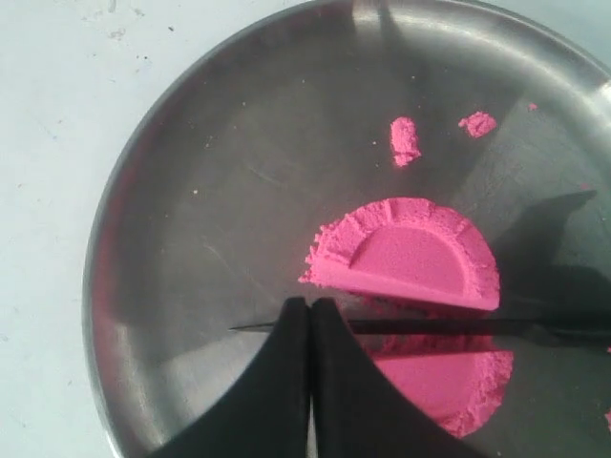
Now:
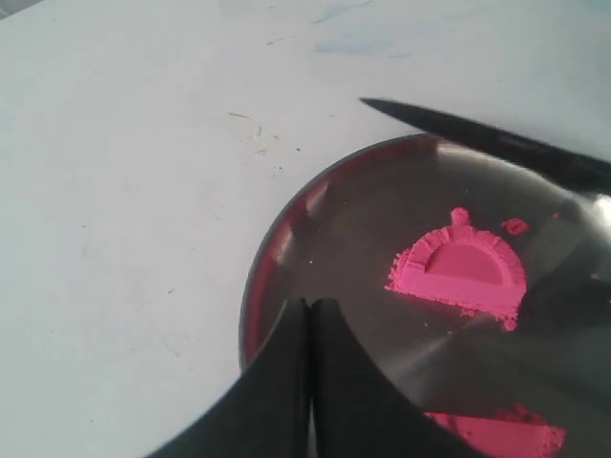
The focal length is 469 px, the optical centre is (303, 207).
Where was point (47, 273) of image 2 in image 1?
out of view
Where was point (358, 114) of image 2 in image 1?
out of view
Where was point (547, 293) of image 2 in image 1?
[522, 221]
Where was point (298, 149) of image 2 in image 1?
[171, 28]
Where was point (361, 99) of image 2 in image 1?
out of view
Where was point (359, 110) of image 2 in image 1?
out of view
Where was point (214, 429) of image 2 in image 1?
on the gripper
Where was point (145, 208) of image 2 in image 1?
out of view
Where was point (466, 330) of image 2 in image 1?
hidden
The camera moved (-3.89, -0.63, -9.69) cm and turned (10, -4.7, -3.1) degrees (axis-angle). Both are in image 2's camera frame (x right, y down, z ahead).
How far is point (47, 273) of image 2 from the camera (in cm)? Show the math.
In image 1: out of view, so can't triangulate
Depth by eye: about 32.5 cm
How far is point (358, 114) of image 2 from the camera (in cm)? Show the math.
In image 1: out of view, so can't triangulate
Depth by eye: about 36.7 cm
